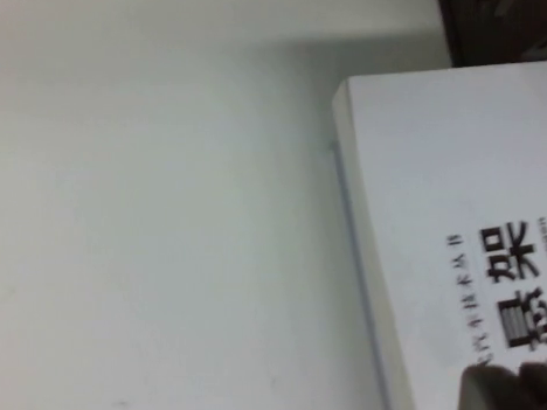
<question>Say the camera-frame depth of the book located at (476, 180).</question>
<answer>roughly 31.8 cm</answer>
